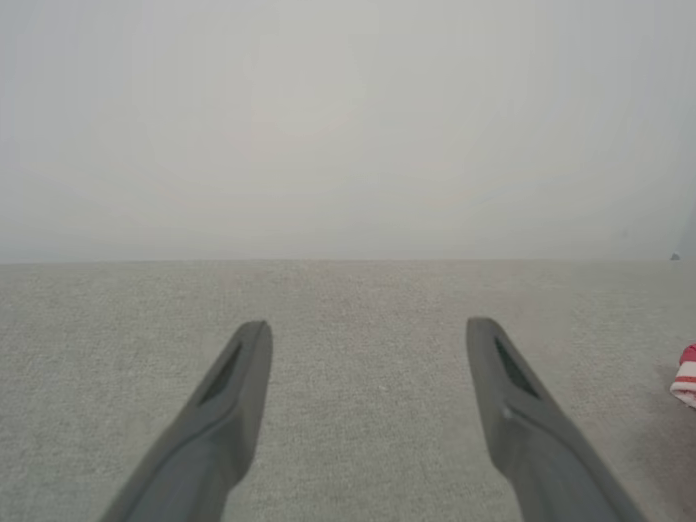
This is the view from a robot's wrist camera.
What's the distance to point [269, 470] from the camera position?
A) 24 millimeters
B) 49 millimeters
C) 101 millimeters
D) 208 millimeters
D)
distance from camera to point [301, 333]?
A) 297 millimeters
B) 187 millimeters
A)
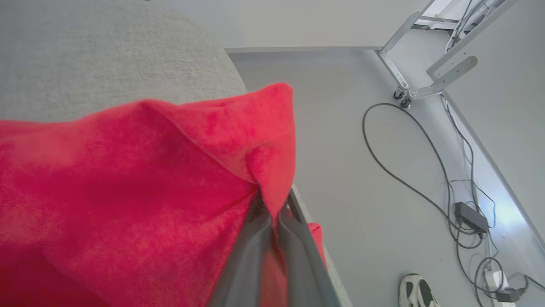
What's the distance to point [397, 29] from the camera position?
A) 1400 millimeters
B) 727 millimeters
B)
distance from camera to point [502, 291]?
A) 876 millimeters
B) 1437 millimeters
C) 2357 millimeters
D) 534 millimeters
D)
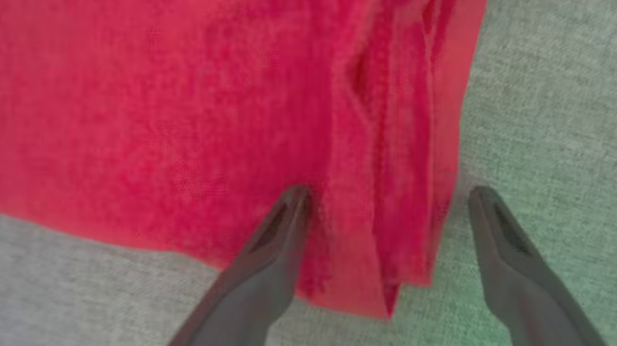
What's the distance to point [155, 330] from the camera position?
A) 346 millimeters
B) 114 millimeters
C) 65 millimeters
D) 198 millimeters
B)
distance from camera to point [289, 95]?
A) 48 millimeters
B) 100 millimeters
B)
